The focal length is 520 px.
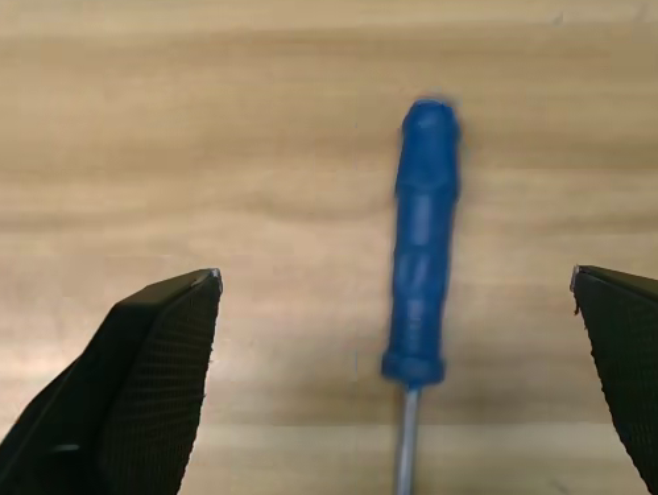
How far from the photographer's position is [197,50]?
7.66 inches

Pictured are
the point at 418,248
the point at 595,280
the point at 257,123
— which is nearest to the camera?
the point at 595,280

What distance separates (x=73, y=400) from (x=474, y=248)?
0.131 metres

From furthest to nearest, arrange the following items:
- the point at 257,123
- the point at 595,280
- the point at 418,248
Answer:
the point at 257,123 → the point at 418,248 → the point at 595,280

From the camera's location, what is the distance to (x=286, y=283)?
17.2cm

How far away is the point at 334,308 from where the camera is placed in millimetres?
168

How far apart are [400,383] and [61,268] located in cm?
12.1

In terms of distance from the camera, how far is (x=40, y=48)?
20.3 centimetres

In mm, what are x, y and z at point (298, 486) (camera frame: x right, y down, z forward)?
(-9, 72, 158)

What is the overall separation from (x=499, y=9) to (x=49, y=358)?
0.646 ft

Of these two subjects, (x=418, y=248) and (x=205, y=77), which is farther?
(x=205, y=77)

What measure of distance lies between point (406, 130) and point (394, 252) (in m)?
0.040

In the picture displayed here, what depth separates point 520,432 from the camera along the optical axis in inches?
6.01

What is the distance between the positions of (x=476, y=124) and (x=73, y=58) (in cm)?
15.3

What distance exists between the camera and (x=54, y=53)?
0.202 metres

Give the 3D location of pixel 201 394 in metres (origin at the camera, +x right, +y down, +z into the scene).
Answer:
(-0.022, 0.026, 0.094)

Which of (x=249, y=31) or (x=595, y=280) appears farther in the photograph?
(x=249, y=31)

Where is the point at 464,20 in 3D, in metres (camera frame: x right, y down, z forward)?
(0.049, -0.082, 0.184)

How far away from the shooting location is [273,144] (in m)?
0.183

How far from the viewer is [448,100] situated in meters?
0.178

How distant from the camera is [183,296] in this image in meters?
0.085

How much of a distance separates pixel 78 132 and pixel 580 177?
178mm

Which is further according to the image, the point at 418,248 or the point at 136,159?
the point at 136,159
